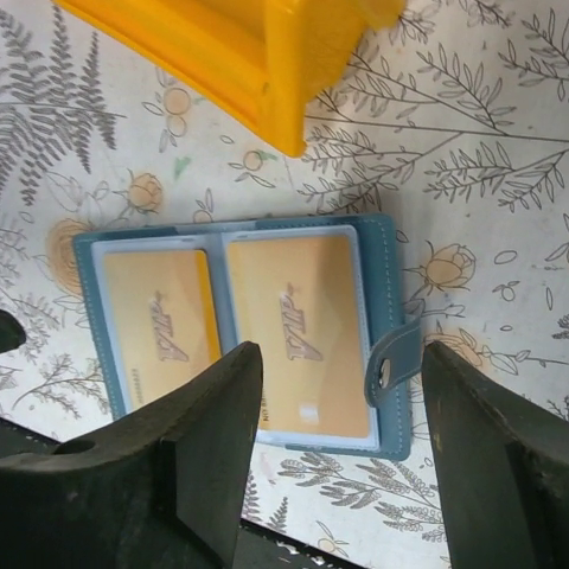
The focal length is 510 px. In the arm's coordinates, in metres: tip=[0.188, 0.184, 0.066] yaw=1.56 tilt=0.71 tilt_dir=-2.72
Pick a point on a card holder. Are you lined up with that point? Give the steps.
Card holder: pixel (358, 331)
Where the gripper would land, going straight down: (389, 306)
Error right in the image ≈ -0.012 m
Error up in the image ≈ -0.011 m
Image right, in the arm's axes = (cos(yaw), sin(yaw)) = (cos(1.56), sin(1.56)) = (0.011, 1.000)
Image up, in the arm's axes = (-sin(yaw), cos(yaw)) = (-1.000, 0.011)
Move = error right * image right + error up * image up = -0.012 * (0.011, 1.000) + (-0.011) * (-1.000, 0.011) = (0.011, -0.012) m
Goal = tip + move = (0.188, 0.184) + (0.011, -0.012) = (0.199, 0.172) m
Distance to move = sqrt(0.011^2 + (-0.012)^2) = 0.016 m
Lined up (within 0.02 m)? 0.016 < 0.02, so yes
